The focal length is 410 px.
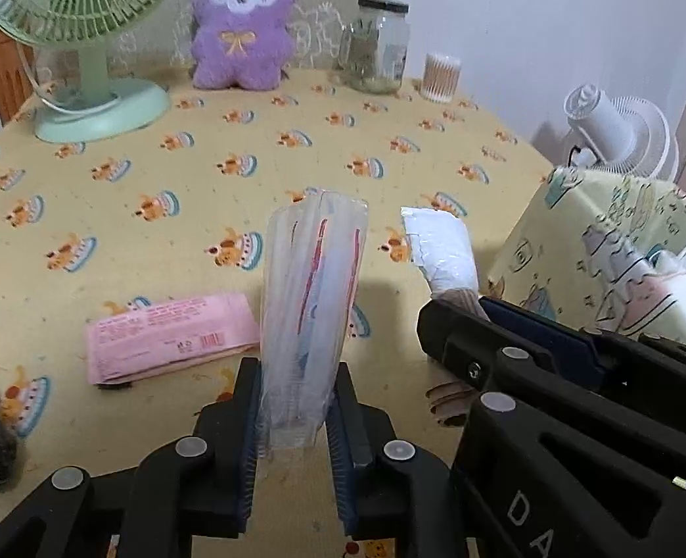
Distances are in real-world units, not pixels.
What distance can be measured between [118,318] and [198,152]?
0.209 metres

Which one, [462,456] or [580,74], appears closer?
[462,456]

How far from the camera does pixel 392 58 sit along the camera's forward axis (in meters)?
0.507

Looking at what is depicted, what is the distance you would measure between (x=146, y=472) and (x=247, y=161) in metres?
0.316

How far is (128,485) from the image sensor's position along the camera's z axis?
0.218ft

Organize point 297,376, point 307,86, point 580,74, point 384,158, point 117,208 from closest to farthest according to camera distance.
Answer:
1. point 297,376
2. point 117,208
3. point 384,158
4. point 307,86
5. point 580,74

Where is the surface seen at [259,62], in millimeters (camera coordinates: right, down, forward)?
(-102, -279, 462)

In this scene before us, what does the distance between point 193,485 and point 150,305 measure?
0.167 metres

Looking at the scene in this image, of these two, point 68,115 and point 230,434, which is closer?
point 230,434

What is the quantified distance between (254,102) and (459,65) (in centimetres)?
31.4

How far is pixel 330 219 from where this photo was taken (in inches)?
5.49

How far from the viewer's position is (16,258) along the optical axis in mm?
213

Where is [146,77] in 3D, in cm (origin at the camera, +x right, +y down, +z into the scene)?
(-27.6, -29.1, 48.0)

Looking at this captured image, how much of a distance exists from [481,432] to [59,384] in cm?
19.5

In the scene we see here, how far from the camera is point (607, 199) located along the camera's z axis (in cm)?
21.8

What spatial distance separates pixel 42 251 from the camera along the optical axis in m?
0.224

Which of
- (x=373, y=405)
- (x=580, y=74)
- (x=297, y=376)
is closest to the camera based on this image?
(x=297, y=376)

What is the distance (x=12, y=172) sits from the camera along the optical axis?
0.288m

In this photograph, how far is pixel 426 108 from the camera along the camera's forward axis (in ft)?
1.731

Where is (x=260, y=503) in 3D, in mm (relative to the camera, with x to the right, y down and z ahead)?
(-32, 94, 149)

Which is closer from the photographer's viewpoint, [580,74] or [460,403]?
[460,403]

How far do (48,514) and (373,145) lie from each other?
408 millimetres

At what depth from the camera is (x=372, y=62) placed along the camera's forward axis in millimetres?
507
